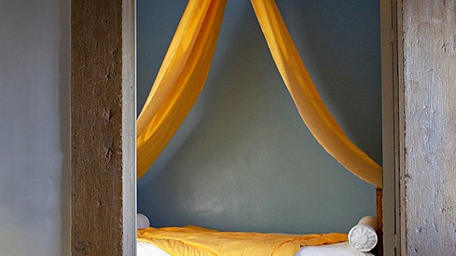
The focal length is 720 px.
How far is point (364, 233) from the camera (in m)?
5.75
